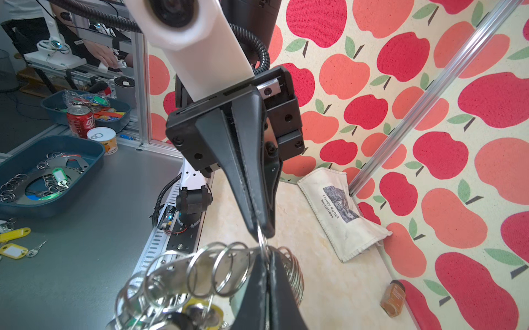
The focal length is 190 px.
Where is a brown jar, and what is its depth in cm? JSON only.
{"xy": [392, 303], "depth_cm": 57.0}
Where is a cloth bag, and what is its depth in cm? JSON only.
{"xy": [351, 233], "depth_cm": 68.8}
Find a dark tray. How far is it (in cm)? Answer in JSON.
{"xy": [48, 209], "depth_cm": 44.6}
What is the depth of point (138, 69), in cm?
60.6
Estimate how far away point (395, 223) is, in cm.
76.5
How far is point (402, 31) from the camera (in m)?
0.60
